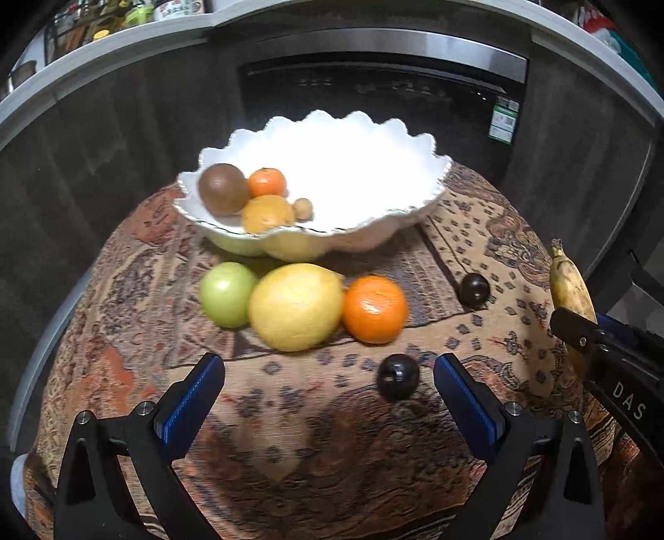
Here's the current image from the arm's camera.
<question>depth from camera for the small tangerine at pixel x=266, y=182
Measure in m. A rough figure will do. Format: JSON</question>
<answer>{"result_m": 0.25}</answer>
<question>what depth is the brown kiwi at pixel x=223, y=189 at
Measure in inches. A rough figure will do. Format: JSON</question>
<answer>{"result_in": 9}</answer>
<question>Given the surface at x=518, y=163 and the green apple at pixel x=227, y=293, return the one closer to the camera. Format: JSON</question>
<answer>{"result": "green apple at pixel x=227, y=293"}</answer>
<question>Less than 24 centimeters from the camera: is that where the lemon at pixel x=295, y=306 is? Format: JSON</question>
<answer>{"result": true}</answer>
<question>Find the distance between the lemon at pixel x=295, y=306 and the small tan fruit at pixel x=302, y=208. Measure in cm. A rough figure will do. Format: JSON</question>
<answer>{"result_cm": 13}</answer>
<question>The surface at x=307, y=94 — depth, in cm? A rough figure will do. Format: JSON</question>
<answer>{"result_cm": 42}</answer>
